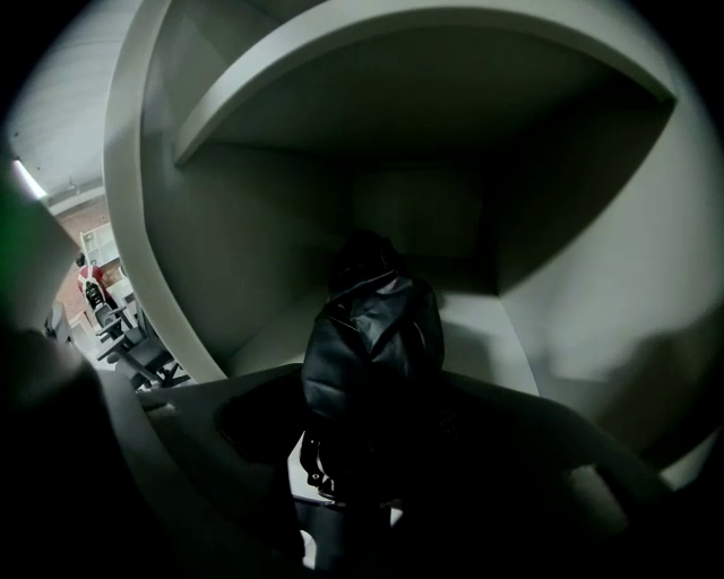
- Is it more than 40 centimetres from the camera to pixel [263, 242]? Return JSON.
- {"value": false}
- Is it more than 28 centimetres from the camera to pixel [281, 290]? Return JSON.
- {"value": false}
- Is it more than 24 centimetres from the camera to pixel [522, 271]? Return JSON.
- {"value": false}
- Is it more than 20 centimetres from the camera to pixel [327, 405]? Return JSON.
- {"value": false}
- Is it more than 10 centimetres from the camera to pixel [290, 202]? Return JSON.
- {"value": true}
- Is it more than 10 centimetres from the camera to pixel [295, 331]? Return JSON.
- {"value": true}
